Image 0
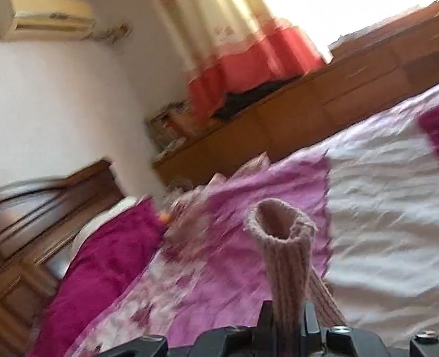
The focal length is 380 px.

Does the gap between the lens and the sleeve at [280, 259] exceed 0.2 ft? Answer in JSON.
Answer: {"answer": true}
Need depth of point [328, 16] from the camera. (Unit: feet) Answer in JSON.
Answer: {"answer_ft": 8.6}
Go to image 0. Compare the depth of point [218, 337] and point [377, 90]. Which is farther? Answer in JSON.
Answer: {"answer": "point [377, 90]"}
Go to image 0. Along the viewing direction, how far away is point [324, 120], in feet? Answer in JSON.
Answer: {"answer_ft": 7.5}
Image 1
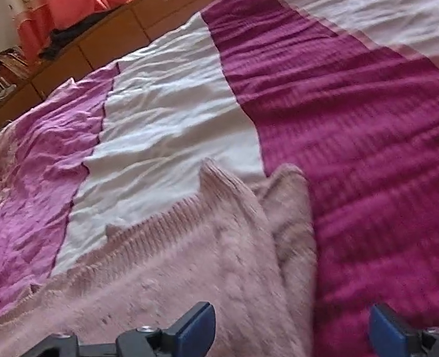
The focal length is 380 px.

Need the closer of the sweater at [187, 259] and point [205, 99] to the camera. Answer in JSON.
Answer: {"answer": "sweater at [187, 259]"}
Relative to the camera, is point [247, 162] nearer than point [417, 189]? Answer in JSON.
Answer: {"answer": false}
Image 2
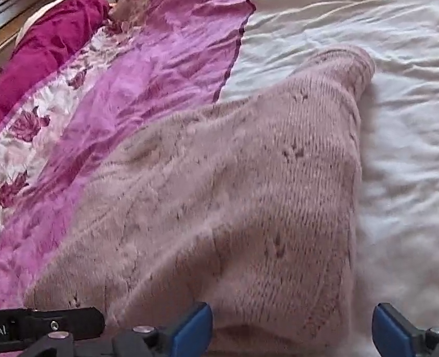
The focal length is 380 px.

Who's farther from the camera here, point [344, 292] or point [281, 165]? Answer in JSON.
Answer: {"answer": "point [281, 165]"}
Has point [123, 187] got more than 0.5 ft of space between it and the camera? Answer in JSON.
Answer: {"answer": true}
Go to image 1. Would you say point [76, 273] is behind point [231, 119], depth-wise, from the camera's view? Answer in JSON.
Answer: {"answer": false}
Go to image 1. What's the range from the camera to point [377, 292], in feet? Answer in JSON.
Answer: {"answer_ft": 0.6}
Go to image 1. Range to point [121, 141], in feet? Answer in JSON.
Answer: {"answer_ft": 2.2}
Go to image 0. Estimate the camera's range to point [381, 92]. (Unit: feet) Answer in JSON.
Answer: {"answer_ft": 7.1}
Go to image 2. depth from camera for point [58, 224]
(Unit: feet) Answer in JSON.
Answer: {"answer_ft": 1.5}
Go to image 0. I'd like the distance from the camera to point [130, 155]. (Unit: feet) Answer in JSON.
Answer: {"answer_ft": 8.5}
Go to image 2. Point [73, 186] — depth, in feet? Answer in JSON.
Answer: {"answer_ft": 1.7}
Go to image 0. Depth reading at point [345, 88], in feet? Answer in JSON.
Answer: {"answer_ft": 7.3}
